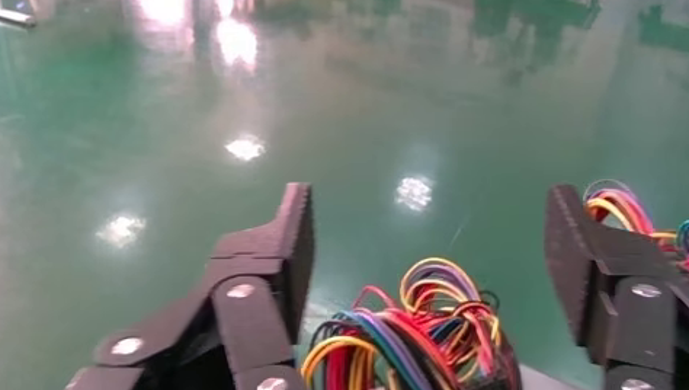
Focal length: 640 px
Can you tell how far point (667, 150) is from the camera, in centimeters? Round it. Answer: Point (667, 150) sits about 252 centimeters away.
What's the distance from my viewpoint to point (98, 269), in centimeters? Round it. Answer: The depth is 180 centimeters.
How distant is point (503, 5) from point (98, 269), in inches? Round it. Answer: roughly 120 inches
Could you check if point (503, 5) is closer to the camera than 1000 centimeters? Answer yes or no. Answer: yes
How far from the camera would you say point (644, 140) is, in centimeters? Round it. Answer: 257 centimeters.
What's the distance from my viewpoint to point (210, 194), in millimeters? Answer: Roughly 2110 millimeters.
